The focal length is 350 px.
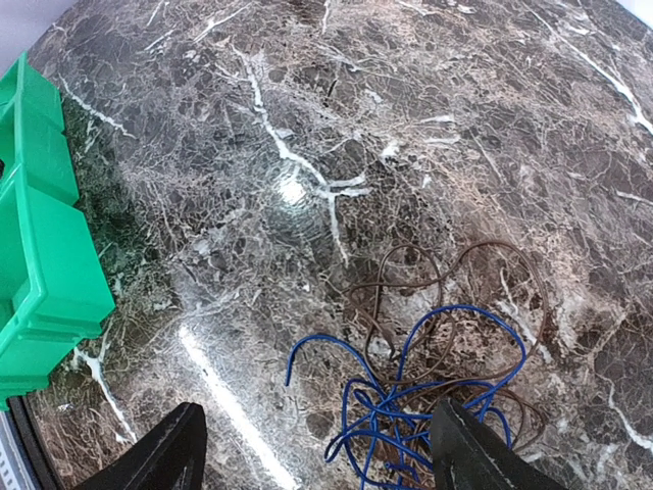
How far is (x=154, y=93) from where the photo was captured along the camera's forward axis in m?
0.28

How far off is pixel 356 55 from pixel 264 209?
0.14 m

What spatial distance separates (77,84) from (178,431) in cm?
45.0

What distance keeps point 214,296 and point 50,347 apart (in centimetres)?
14.4

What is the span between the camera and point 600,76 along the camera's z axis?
0.19 m

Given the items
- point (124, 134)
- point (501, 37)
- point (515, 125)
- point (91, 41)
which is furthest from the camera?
point (91, 41)

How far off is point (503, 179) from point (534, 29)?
15.8cm

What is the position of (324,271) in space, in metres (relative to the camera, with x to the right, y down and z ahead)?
(0.005, 0.014, 0.202)

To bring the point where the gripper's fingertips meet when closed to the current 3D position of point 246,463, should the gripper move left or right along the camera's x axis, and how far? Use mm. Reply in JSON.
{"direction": "left", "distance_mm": 43}

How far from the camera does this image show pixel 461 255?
185 mm

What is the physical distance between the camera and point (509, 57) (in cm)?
21.2

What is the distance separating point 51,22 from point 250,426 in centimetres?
79.3

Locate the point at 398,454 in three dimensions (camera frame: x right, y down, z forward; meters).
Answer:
(0.045, 0.114, 0.164)

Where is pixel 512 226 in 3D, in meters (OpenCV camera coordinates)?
(0.115, -0.012, 0.183)

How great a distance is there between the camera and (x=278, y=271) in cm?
20.9

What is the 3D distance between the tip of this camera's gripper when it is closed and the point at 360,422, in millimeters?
95

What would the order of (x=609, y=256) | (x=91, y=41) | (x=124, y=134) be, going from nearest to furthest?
(x=609, y=256) < (x=124, y=134) < (x=91, y=41)

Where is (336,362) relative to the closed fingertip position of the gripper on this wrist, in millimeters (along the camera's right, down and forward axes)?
(10, 13, 93)

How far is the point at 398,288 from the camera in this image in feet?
0.62

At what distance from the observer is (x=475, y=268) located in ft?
0.60

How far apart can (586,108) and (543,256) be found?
125 mm

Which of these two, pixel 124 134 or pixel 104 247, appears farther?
pixel 124 134

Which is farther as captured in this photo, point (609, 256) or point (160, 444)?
point (609, 256)

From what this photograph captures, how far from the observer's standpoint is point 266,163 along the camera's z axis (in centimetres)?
23.1

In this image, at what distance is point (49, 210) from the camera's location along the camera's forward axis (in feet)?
0.68

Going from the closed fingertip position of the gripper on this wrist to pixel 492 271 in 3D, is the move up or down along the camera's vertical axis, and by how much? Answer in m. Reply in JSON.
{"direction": "up", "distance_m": 0.038}

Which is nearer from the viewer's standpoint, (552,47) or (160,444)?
(160,444)
